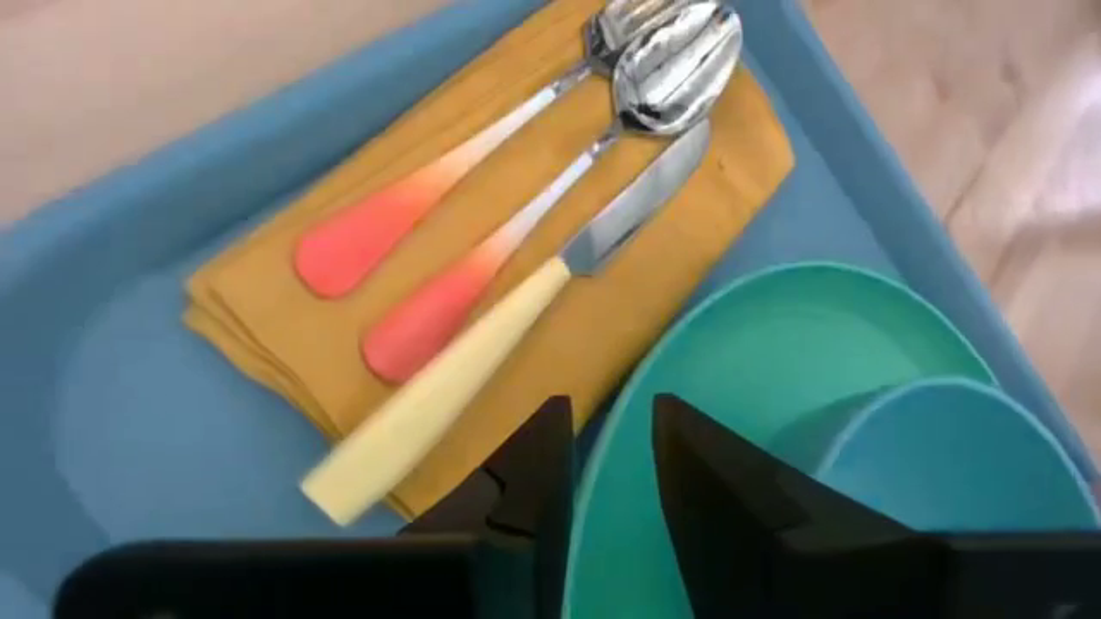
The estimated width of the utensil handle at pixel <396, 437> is 18 mm.
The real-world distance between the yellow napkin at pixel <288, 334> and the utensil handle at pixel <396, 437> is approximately 43 mm.
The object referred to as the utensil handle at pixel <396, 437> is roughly 108 mm long.
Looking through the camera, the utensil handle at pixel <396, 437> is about 162 mm away.
